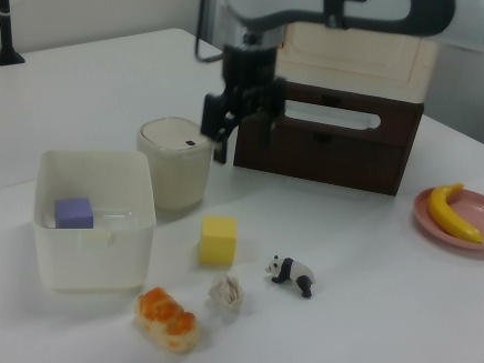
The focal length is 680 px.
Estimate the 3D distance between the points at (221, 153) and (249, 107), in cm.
7.6
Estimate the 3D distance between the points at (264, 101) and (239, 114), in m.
0.05
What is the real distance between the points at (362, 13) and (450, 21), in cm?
8.3
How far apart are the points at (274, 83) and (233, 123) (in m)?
0.10
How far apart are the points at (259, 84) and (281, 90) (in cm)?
8.4
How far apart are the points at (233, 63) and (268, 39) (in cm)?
5.8
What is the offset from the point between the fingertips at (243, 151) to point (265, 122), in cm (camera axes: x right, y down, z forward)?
3.4, -4.3, 0.8
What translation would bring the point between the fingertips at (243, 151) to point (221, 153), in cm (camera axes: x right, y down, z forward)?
-3.5, 0.6, -4.3
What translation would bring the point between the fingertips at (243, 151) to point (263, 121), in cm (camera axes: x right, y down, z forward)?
3.1, -4.5, 1.1
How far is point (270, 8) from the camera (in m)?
0.72
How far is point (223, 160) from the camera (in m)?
0.96
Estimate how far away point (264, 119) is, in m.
1.01
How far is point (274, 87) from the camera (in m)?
0.98
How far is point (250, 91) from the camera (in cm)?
93.7
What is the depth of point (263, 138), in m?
1.02
